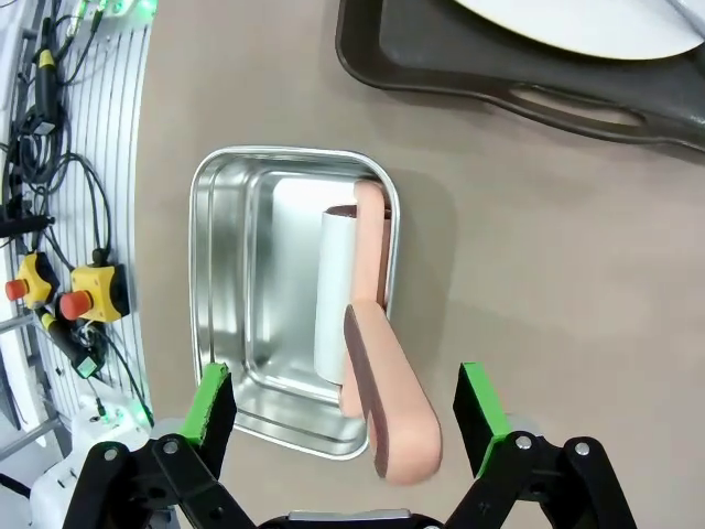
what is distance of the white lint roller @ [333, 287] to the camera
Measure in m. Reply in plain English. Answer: The image puts the white lint roller @ [333, 287] at a depth of 0.218m.
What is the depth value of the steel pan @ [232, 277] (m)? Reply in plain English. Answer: The depth of the steel pan @ [232, 277] is 0.277m.
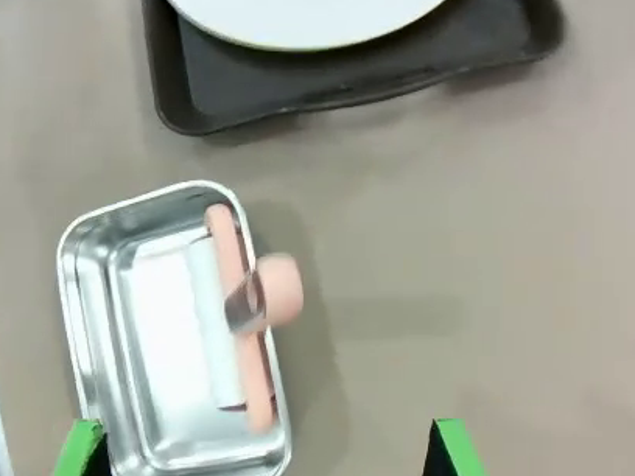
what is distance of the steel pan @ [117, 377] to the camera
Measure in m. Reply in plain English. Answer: The image puts the steel pan @ [117, 377] at a depth of 0.359m.
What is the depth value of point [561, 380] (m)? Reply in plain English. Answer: The depth of point [561, 380] is 0.331m.
